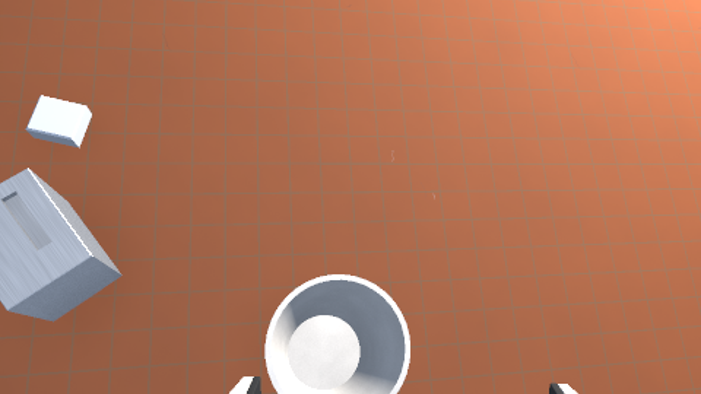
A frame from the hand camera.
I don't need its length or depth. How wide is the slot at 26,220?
Approximately 0.008 meters
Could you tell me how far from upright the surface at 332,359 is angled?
Approximately 90 deg
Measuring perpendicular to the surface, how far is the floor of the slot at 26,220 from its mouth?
Approximately 0.004 meters
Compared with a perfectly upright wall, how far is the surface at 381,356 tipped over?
Approximately 9 deg
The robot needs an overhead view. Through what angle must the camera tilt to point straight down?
Approximately 20 deg
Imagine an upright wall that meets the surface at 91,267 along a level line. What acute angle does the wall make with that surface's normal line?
Approximately 90 deg
